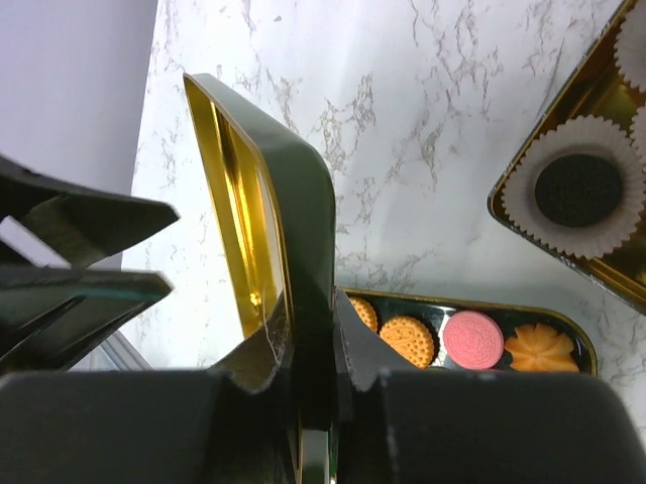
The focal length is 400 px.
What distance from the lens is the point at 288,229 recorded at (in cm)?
8.9

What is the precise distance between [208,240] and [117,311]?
1.144 feet

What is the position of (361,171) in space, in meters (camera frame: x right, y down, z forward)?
(0.038, -0.066, 0.368)

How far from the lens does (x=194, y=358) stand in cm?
55.6

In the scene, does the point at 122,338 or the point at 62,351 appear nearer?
the point at 62,351

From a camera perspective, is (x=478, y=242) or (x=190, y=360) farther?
(x=190, y=360)

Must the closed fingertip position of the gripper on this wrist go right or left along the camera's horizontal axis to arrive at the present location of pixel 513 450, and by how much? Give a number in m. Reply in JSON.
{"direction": "right", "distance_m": 0.017}

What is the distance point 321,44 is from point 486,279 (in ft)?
0.91

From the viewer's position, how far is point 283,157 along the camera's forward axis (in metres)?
0.09

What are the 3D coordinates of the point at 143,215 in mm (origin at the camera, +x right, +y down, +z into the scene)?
(-108, -17, 239)

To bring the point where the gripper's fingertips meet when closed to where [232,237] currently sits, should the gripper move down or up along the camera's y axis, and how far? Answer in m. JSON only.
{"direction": "up", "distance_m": 0.024}

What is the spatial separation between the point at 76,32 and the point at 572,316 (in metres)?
0.74

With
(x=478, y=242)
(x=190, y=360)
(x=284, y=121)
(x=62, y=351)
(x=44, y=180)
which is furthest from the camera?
(x=190, y=360)

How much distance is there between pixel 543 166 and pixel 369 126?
0.16 meters

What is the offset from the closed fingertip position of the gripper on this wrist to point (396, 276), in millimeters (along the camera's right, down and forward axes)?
(68, 9, 198)

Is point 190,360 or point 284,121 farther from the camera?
point 190,360

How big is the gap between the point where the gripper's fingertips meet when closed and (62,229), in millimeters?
174

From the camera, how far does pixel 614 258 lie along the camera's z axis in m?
0.24

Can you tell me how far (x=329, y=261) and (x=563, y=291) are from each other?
0.770 ft

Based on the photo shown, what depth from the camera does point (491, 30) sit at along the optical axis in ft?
0.95

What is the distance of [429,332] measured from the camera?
1.045ft

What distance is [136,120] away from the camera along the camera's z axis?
2.304 ft

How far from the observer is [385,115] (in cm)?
35.0

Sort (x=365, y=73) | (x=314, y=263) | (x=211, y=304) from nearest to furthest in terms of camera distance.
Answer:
1. (x=314, y=263)
2. (x=365, y=73)
3. (x=211, y=304)

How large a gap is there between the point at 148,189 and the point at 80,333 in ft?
1.61

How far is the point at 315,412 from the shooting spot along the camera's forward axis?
108mm

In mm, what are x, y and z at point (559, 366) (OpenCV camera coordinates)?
(155, 81, 255)
